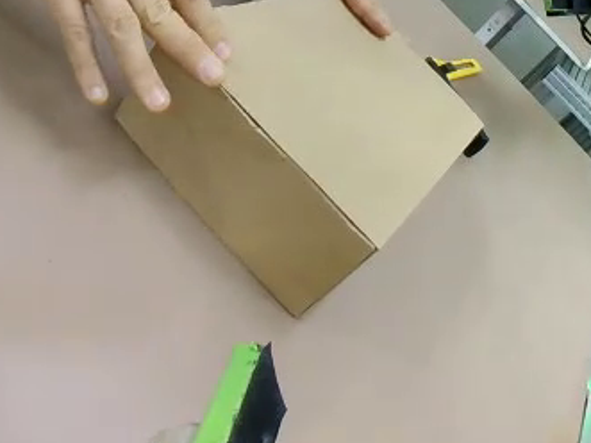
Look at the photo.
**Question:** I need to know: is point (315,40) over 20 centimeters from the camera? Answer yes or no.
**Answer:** yes

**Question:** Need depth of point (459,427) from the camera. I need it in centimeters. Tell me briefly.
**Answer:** The depth of point (459,427) is 43.6 centimeters.

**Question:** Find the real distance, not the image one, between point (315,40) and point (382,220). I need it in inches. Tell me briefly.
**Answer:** Taking depth into account, point (315,40) and point (382,220) are 6.4 inches apart.

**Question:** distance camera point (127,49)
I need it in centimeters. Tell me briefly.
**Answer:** The depth of point (127,49) is 33.2 centimeters.

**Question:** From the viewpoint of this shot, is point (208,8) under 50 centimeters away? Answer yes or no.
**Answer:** yes

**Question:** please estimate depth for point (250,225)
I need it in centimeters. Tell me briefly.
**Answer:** Point (250,225) lies at roughly 39.6 centimeters from the camera.

